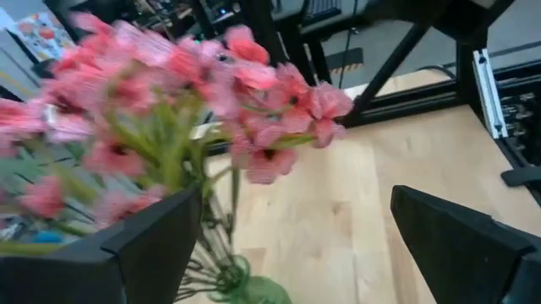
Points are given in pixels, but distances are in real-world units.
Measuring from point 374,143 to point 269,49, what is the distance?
0.921ft

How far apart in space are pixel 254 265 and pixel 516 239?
16.33 inches

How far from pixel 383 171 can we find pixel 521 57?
2.354 m

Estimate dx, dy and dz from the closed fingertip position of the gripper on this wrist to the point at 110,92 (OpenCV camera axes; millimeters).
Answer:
(-97, -52, 36)

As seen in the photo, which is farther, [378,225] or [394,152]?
[394,152]

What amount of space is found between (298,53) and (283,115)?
1055 millimetres

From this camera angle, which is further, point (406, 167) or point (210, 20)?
point (210, 20)

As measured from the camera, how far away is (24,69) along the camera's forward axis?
4571 millimetres

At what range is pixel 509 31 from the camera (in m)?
2.318

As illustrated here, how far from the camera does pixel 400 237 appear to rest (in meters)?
0.383

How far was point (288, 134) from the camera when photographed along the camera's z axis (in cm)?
15.5

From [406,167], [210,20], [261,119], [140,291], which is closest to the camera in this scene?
[140,291]

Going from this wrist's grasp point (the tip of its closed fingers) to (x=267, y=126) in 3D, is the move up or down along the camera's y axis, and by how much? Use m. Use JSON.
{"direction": "up", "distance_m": 0.035}

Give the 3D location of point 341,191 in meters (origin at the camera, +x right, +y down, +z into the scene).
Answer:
(0.123, 0.065, 0.488)

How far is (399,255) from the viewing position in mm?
364

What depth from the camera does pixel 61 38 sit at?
4.790 metres

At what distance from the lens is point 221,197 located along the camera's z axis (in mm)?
607

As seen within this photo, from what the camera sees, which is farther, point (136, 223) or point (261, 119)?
point (261, 119)

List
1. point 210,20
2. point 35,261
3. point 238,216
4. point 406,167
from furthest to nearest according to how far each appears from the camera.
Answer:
1. point 210,20
2. point 238,216
3. point 406,167
4. point 35,261

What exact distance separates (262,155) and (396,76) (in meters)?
0.675

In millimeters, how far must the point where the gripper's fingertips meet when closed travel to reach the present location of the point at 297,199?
411

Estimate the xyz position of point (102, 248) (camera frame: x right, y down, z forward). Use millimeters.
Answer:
(-38, 21, 61)

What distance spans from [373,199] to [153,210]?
1.386 feet

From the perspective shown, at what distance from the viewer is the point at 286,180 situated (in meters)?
0.568

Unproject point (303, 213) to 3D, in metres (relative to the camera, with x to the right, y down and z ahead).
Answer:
(0.053, 0.103, 0.483)

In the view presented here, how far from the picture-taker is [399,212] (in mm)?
104

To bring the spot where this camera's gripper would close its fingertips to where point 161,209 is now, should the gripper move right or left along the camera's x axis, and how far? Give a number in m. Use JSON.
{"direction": "left", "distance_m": 0.044}
